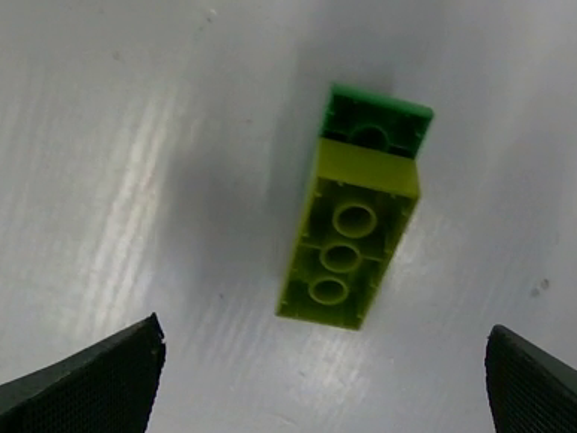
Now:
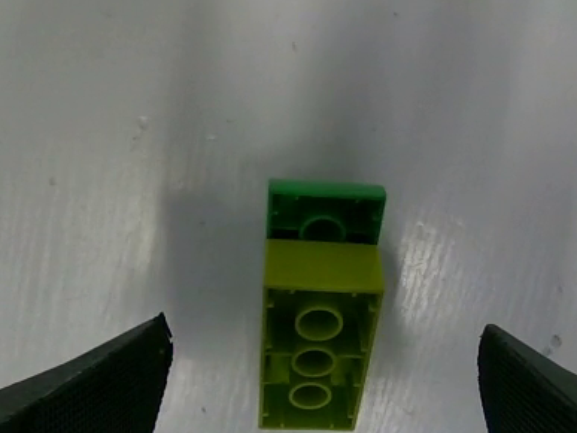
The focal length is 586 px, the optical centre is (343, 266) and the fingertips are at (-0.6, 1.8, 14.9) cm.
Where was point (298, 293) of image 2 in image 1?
[345, 186]
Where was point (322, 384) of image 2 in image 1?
[342, 281]
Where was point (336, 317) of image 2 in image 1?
[370, 216]
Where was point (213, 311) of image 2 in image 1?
[247, 204]
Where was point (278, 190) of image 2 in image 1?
[339, 92]
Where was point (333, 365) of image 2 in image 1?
[356, 263]
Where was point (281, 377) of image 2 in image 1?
[306, 268]
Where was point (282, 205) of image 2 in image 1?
[339, 107]
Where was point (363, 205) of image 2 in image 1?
[409, 120]
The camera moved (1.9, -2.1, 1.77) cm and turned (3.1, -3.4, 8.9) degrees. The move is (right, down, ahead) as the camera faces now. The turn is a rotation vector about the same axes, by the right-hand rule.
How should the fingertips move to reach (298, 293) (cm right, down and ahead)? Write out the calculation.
Same point in image 1: (345, 186)
Lens distortion: small
Corrected for the turn = (345, 186) rotated by (-3.1, 3.4, -8.9) degrees = (370, 216)
Shift in y = 216 - 293 = -77 px
Pixels from centre = 216 - 266 = -50 px
Depth = (focal length × move down - pixels from centre × move ahead) / shift = (586 × (-2.1) - (-50) × 1.77) / (-77) = (-1230.6 - (-88.5)) / (-77) = -1142.1 / (-77) = 14.8 cm
Right of the camera = (x - centre x) × depth / focal length = (298 - 343) × 14.8 / 586 = -1.1 cm
Down from the camera = (y - centre y) × depth / focal length = (293 - 266) × 14.8 / 586 = 0.7 cm
From the fingertips = (right, down, depth) - fingertips = (-1.1, 0.7, 14.8) - (-0.6, 1.8, 14.9) = (-0.5, -1.1, -0.1) cm
If I closed now, would that point be between the fingertips? maybe
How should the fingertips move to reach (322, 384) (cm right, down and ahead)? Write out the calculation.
Same point in image 1: (342, 281)
Lens distortion: small
Corrected for the turn = (342, 281) rotated by (-3.1, 3.4, -8.9) degrees = (382, 310)
Shift in y = 310 - 384 = -74 px
Pixels from centre = 310 - 266 = 44 px
Depth = (focal length × move down - pixels from centre × move ahead) / shift = (586 × (-2.1) - 44 × 1.77) / (-74) = (-1230.6 - 77.88) / (-74) = -1308.48 / (-74) = 17.7 cm
Right of the camera = (x - centre x) × depth / focal length = (322 - 343) × 17.7 / 586 = -0.6 cm
Down from the camera = (y - centre y) × depth / focal length = (384 - 266) × 17.7 / 586 = 3.6 cm
From the fingertips = (right, down, depth) - fingertips = (-0.6, 3.6, 17.7) - (-0.6, 1.8, 14.9) = (0.0, 1.8, 2.8) cm
If I closed now, would that point be between the fingertips? no
